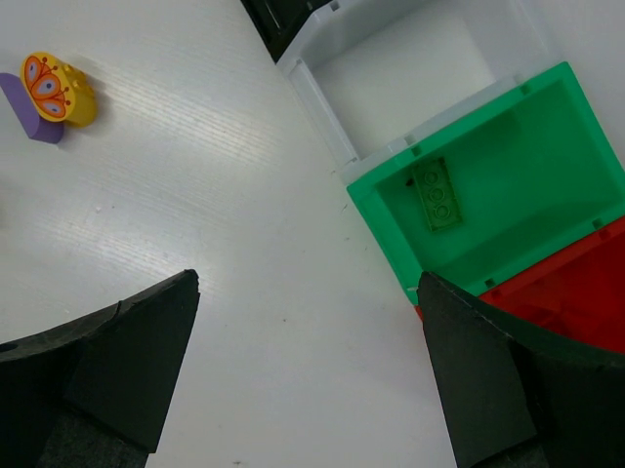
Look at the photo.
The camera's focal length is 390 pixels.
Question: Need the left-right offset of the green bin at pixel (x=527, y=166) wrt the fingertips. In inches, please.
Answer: From here, 7.7 inches to the right.

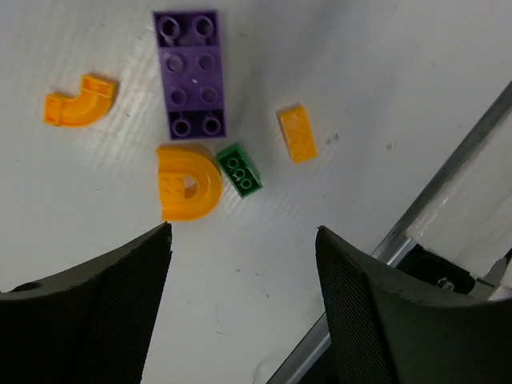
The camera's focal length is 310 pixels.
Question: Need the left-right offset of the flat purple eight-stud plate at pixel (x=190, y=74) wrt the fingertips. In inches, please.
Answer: From here, 1.1 inches to the left.

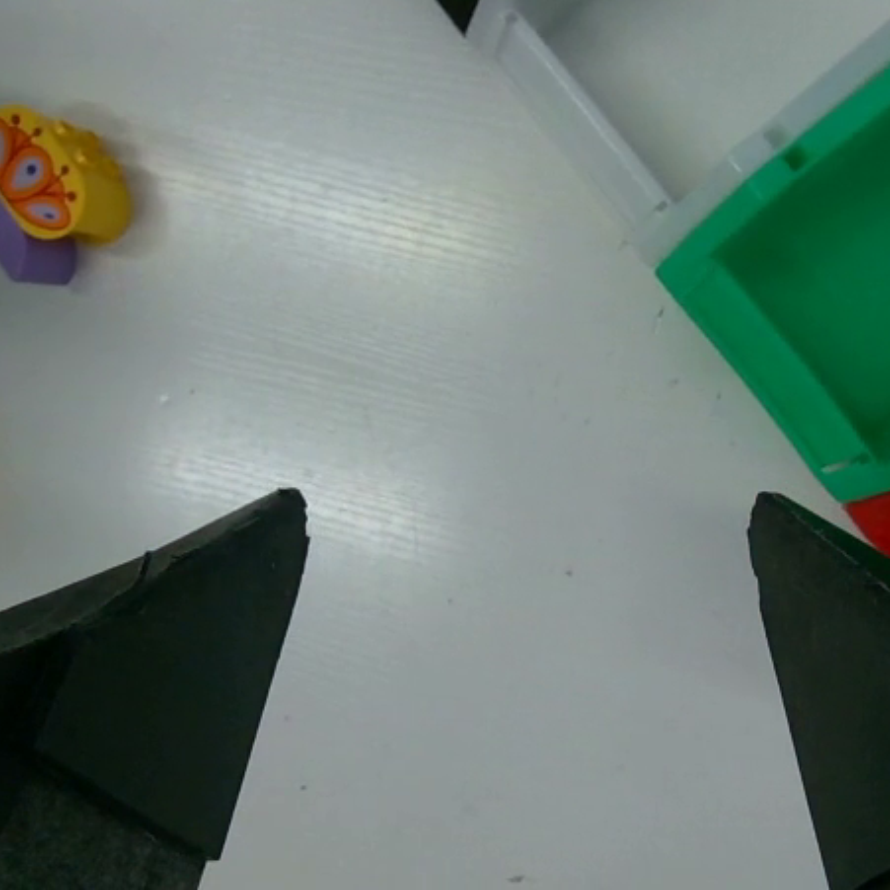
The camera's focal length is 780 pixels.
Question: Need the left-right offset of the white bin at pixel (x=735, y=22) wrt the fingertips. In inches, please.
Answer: From here, 3.1 inches to the right.

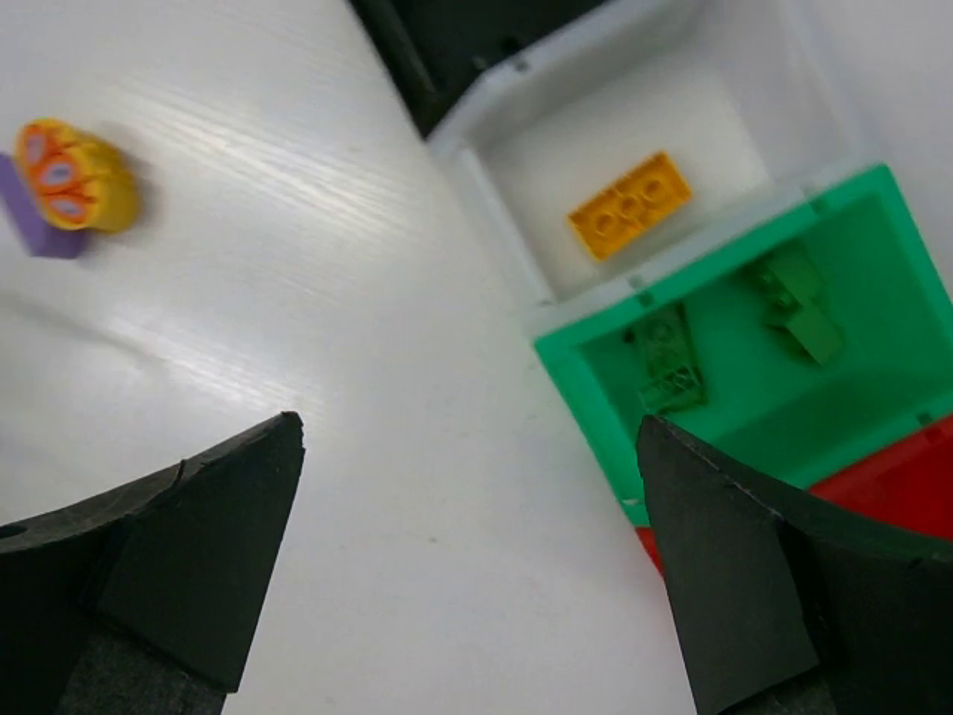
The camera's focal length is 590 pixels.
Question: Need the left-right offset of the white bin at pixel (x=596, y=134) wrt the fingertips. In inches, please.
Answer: From here, 2.6 inches to the right.

